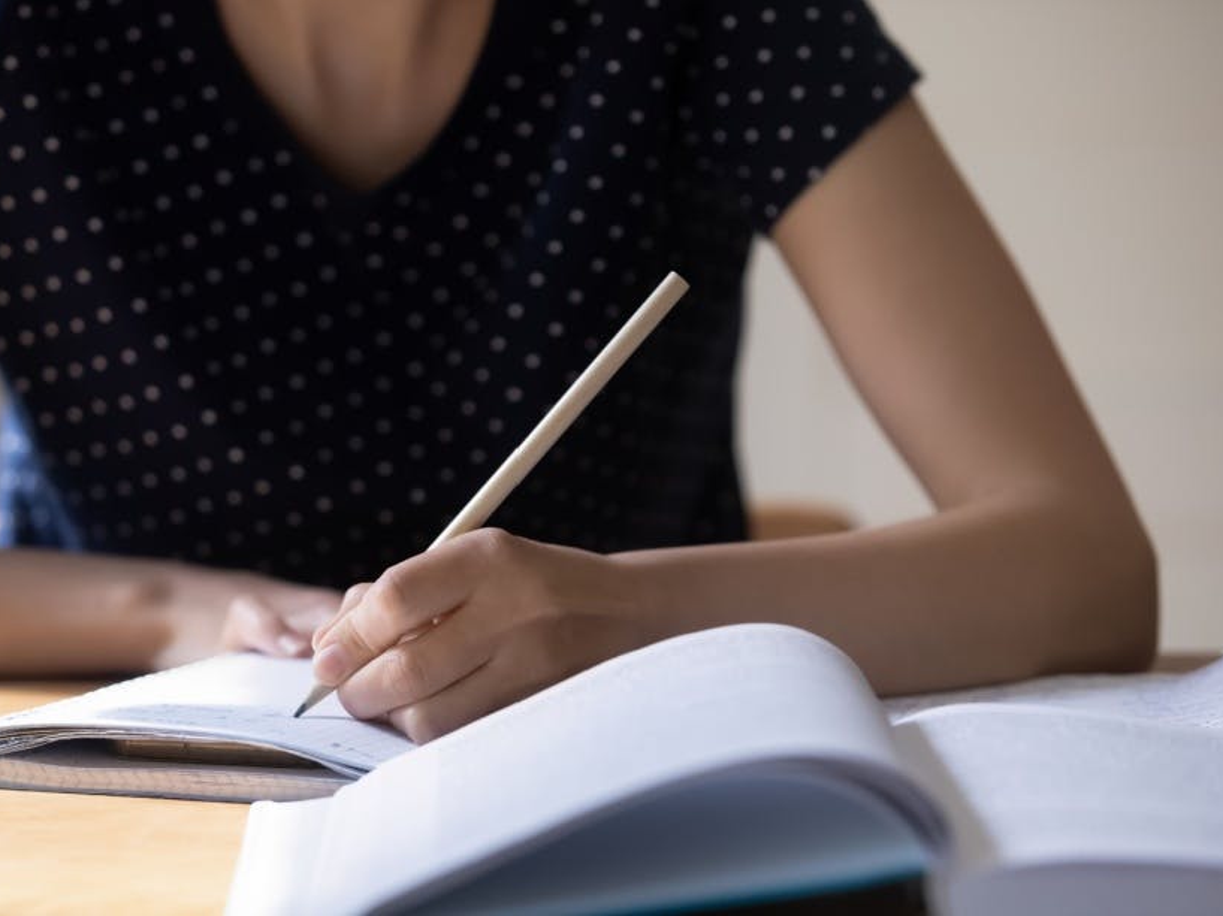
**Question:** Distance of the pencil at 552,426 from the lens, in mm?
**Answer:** ~846 mm

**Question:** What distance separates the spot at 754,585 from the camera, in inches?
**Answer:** ~36.4 in

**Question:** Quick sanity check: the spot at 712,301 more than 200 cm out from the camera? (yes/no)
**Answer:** no

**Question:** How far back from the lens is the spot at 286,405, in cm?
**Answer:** ~117.9 cm

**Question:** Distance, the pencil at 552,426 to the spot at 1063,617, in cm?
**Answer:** ~24.1 cm

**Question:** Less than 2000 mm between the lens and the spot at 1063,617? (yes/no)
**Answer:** yes

